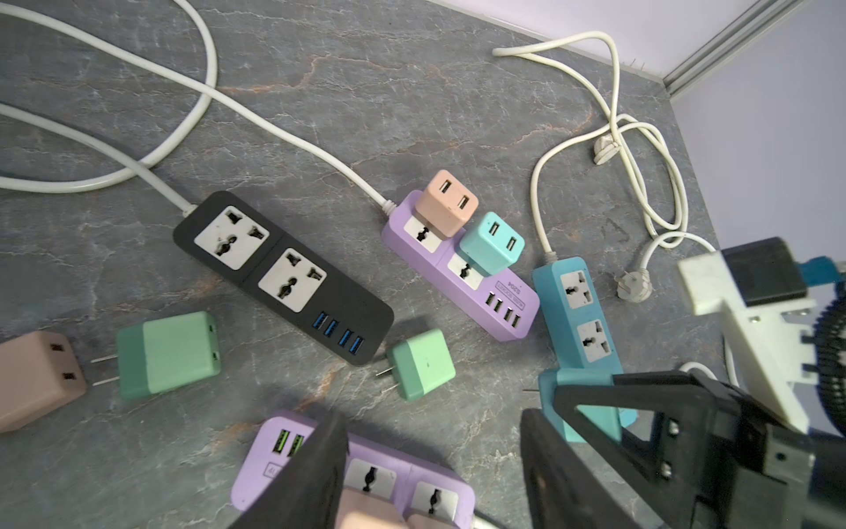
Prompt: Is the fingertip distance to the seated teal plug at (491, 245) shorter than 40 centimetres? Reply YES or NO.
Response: YES

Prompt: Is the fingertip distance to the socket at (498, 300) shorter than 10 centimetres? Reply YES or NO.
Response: NO

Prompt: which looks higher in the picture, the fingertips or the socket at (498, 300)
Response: the socket at (498, 300)

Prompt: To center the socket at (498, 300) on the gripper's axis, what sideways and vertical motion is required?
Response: right by 6.7 centimetres, then down by 6.6 centimetres

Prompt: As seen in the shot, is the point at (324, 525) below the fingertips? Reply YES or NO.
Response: YES

